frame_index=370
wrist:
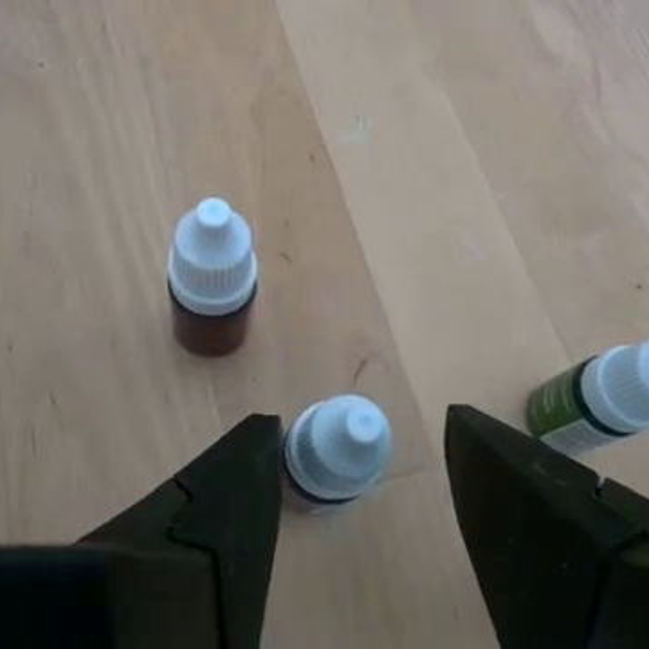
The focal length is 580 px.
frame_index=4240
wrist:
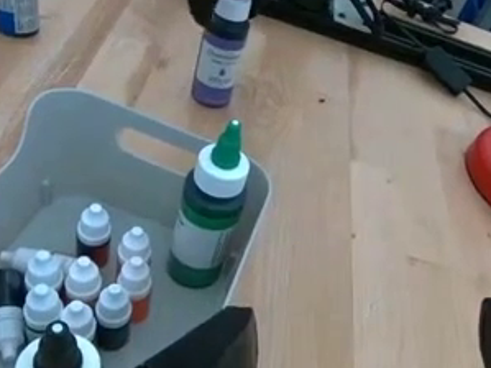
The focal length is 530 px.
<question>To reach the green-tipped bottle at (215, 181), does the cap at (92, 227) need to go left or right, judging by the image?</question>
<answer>right</answer>
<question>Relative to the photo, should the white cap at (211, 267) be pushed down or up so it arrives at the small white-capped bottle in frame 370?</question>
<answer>down</answer>
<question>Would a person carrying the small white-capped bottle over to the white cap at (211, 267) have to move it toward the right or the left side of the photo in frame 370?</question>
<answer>left</answer>
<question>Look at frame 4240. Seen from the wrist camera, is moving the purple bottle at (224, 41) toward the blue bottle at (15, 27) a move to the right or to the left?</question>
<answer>left</answer>
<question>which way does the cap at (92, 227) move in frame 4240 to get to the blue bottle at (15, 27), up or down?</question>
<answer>up</answer>
